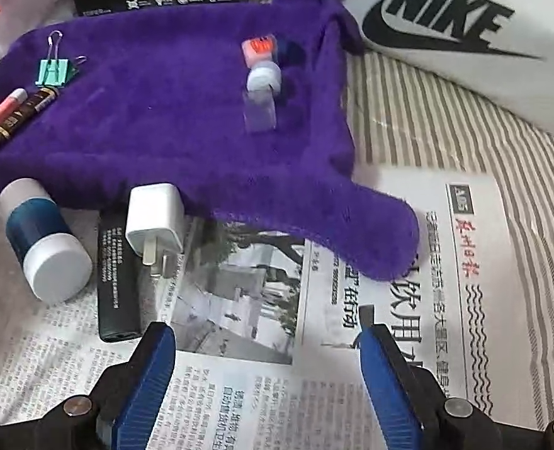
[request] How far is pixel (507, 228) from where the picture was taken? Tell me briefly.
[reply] About 19.3 centimetres from the camera.
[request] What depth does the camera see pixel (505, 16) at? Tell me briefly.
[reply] About 20.5 centimetres.
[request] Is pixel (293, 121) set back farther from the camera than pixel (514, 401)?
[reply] yes
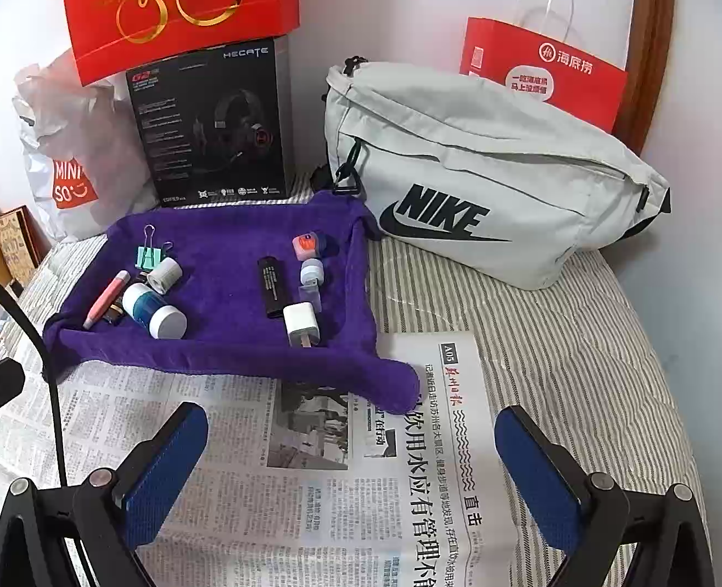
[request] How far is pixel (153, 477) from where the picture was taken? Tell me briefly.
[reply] About 6.4 centimetres from the camera.
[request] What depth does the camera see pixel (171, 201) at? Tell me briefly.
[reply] About 45.4 centimetres.
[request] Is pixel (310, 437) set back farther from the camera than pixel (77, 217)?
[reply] no
